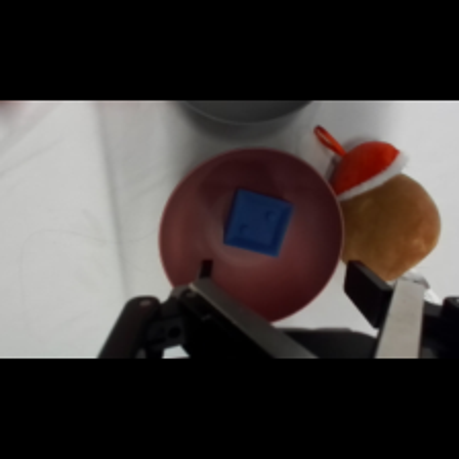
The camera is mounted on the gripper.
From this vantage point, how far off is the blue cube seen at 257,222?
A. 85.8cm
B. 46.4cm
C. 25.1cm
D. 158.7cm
C
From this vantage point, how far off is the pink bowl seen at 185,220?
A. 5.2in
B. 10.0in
B
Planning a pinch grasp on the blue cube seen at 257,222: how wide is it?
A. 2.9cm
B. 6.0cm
B
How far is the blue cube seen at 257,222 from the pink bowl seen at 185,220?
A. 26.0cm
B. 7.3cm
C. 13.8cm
B
